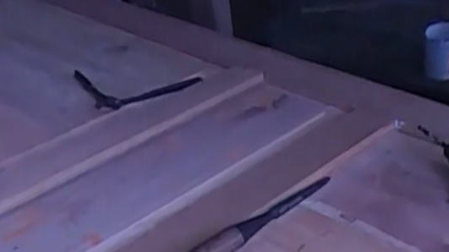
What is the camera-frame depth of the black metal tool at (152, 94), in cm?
128.0
